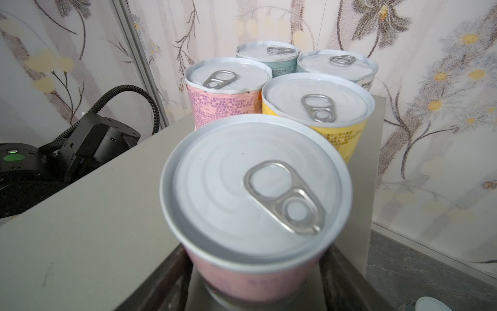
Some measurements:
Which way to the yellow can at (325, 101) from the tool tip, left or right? right
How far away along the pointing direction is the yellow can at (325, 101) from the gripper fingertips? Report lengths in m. 0.059
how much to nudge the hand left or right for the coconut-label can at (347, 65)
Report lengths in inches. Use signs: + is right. +3.6
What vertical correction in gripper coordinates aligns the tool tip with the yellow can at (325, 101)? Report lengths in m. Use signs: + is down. -0.060
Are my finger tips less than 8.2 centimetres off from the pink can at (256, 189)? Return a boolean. true
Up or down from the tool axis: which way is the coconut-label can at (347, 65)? up
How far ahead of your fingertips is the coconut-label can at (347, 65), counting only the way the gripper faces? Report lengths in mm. 125
